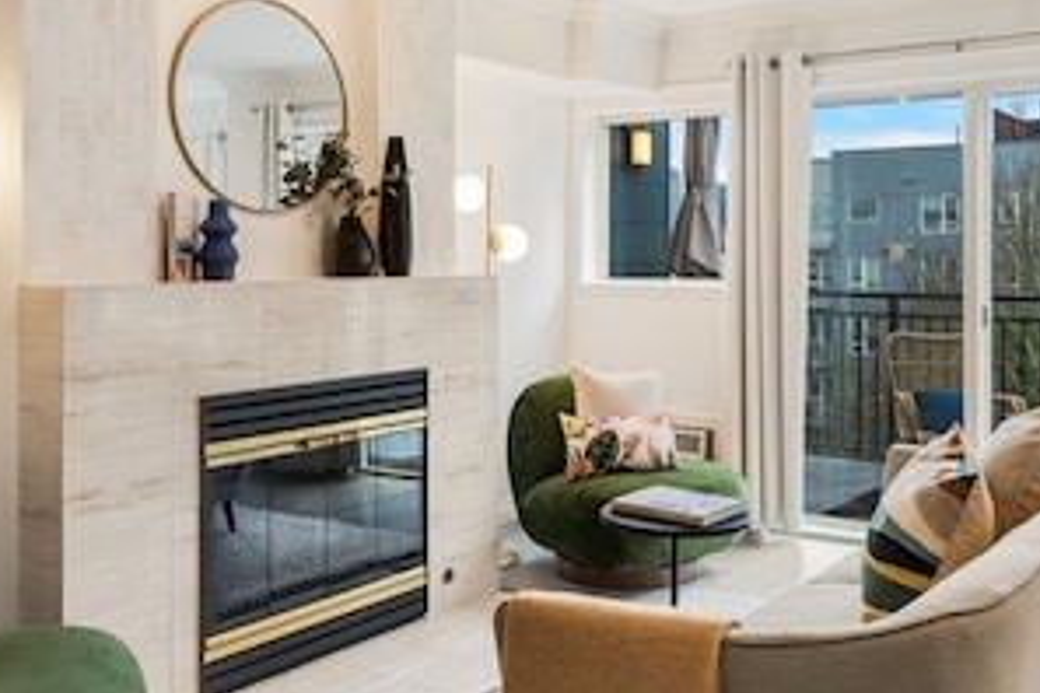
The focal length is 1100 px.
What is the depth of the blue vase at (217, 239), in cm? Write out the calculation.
Edges: (218, 197), (217, 282)
True size ≈ 26.3 cm
Apparent size = sqrt((218 - 217)^2 + (282 - 197)^2) = 85 px
Depth = focal length * true size / apparent size = 1100 * 26.3 / 85 = 340.4 cm
